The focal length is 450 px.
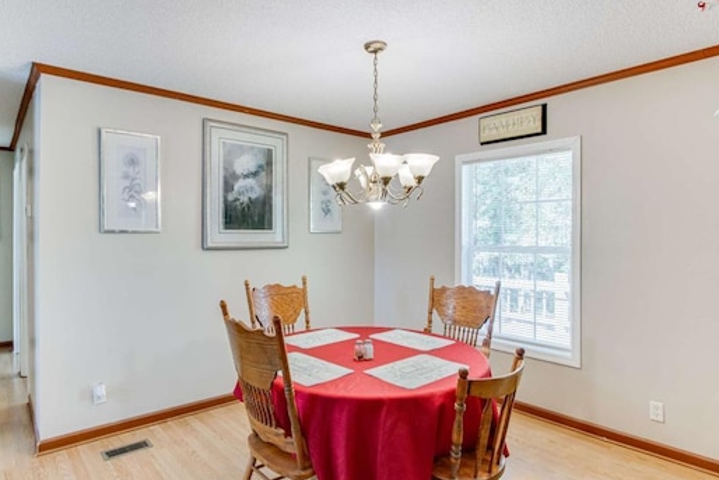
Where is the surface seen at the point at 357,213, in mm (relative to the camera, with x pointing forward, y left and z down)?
(4565, 29, -274)

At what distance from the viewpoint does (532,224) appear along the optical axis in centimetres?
351

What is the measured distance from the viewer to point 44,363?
2.70m

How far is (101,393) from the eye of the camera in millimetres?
2906

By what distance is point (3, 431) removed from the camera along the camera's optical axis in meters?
2.94

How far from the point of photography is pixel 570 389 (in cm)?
325

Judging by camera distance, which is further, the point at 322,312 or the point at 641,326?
the point at 322,312

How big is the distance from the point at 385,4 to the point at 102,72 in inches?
75.6

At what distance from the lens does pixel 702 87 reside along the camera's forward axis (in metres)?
2.69

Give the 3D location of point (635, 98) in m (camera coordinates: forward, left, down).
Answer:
(2.94, -1.75, -0.90)

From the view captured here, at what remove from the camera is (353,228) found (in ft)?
14.8

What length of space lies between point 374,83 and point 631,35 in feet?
4.91

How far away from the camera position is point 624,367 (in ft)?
9.85

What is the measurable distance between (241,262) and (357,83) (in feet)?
5.56

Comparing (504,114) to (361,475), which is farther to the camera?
(504,114)

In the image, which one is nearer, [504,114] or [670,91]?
[670,91]

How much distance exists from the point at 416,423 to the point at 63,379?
2.38 meters

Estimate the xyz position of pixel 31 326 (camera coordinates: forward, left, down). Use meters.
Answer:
(3.08, 2.36, 0.62)

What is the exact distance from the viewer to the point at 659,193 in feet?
9.37

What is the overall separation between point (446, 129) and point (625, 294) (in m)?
1.93

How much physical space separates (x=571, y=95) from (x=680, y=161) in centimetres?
83

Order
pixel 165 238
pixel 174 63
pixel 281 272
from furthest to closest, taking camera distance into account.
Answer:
pixel 281 272
pixel 165 238
pixel 174 63

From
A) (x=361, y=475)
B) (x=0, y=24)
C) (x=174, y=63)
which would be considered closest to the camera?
(x=361, y=475)
